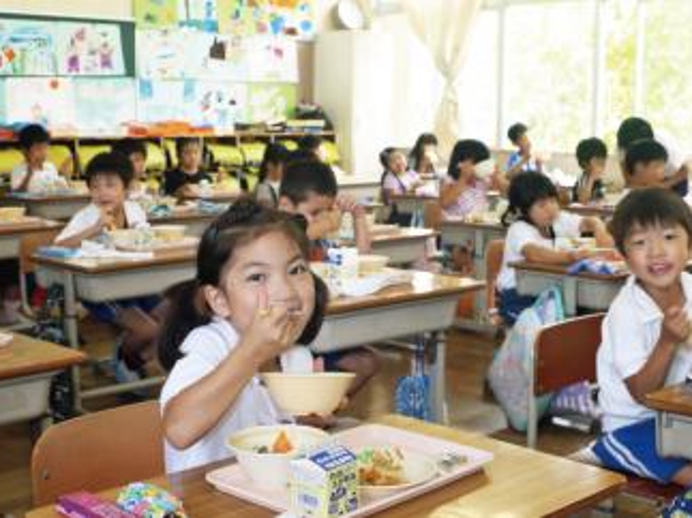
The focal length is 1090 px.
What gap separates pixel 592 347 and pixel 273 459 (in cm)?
157

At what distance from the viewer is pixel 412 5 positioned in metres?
10.9

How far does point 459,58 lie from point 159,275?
21.6ft

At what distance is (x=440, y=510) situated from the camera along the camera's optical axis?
1.61 meters

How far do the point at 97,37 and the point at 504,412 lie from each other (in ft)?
21.1

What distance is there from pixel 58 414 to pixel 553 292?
1.93 meters

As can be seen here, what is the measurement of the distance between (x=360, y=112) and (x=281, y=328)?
9.44m

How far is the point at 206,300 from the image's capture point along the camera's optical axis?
82.5 inches

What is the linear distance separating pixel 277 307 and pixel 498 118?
8.98 m

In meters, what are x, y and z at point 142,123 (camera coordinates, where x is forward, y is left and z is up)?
(9.92, 1.82, 1.22)

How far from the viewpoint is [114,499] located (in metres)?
1.65

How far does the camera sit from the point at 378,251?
5411mm

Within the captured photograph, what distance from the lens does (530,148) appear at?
8.86m

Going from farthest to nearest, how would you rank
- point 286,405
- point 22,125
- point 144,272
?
point 22,125, point 144,272, point 286,405

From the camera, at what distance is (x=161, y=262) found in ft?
15.0

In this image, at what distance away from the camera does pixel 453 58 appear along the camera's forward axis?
420 inches

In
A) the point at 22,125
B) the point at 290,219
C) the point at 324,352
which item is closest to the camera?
the point at 290,219

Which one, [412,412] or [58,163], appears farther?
[58,163]

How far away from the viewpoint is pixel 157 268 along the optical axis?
4610 millimetres

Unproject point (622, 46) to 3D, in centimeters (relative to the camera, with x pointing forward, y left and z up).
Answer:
(933, -239, 185)

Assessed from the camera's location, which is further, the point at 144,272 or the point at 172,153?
the point at 172,153

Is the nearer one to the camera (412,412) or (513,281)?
(412,412)

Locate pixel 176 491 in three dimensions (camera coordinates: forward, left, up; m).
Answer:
(1.72, 0.26, -0.36)
